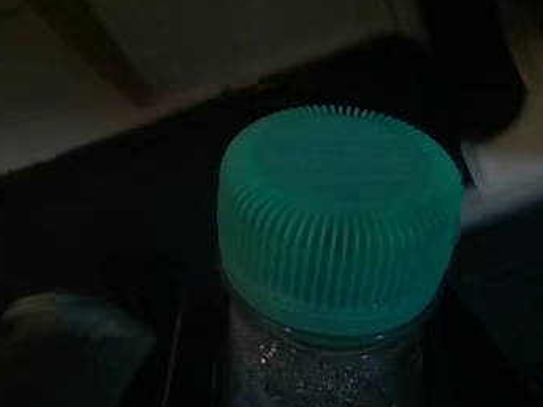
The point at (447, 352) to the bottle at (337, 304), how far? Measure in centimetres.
About 1.9cm

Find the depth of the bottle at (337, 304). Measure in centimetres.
About 7.0cm

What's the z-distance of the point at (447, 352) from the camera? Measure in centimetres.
About 8.0cm

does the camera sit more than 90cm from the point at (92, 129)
No

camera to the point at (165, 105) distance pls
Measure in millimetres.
About 648mm

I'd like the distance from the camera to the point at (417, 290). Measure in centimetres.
About 7.2cm

